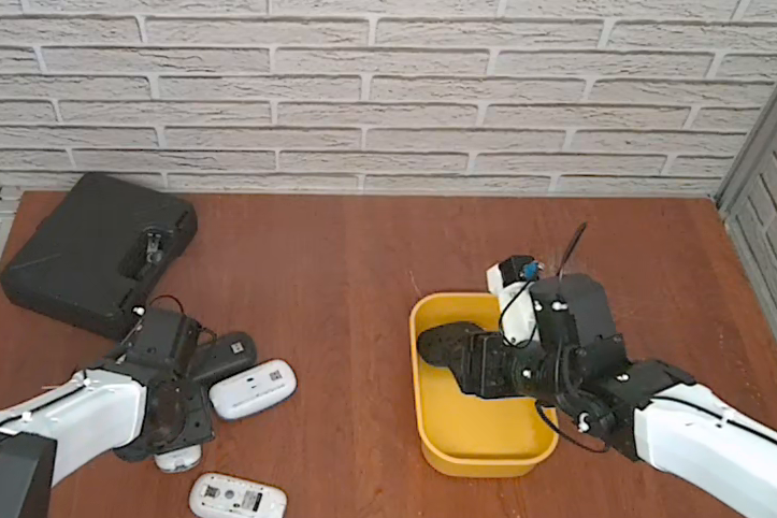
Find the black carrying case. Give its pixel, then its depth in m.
(90, 262), 1.070 m
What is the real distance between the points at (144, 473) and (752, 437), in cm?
65.3
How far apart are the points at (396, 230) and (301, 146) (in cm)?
19.4
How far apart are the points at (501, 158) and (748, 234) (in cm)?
41.1
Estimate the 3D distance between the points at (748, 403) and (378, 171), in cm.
61.2
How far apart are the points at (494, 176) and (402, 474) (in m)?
0.533
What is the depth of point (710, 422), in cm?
57.7
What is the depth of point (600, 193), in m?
1.269
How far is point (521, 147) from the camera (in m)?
1.202
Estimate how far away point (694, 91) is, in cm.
112.0
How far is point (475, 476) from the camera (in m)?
0.934
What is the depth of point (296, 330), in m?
1.071
